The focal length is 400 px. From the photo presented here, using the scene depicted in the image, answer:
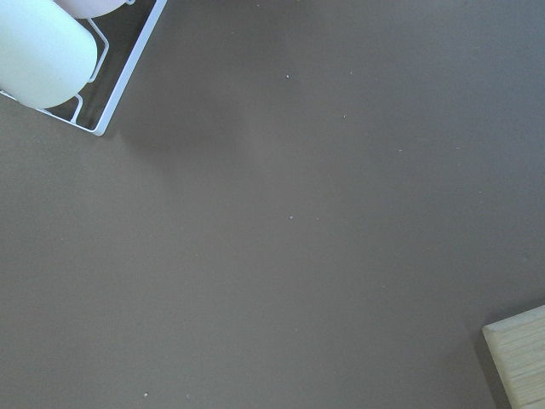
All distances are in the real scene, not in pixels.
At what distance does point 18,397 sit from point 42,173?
0.208 metres

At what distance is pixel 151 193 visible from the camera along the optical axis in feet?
1.225

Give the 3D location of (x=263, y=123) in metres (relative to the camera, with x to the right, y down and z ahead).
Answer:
(-0.009, -0.078, 0.374)

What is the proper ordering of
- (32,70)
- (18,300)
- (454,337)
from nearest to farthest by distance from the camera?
(32,70) < (454,337) < (18,300)

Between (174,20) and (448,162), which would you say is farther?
(174,20)

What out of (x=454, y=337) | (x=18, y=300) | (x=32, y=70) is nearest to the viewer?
(x=32, y=70)

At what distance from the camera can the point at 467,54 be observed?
370 millimetres

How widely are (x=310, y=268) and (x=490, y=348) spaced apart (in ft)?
0.537

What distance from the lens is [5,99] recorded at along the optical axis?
1.290 ft

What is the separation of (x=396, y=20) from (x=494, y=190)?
0.601 feet

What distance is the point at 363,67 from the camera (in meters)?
0.374

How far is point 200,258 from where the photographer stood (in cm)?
36.4

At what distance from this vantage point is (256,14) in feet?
1.269

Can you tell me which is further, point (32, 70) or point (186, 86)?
point (186, 86)

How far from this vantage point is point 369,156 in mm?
365

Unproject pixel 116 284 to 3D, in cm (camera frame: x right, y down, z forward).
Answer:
(-14.5, 7.1, 36.6)

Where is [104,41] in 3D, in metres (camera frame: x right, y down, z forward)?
(-0.163, -0.160, 0.383)

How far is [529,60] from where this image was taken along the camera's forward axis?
36.6cm

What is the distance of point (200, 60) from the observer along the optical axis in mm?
385

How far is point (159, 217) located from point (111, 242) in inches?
1.98

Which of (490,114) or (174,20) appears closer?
(490,114)

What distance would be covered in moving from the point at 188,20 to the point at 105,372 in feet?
1.122

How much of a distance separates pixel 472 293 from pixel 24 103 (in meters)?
0.397
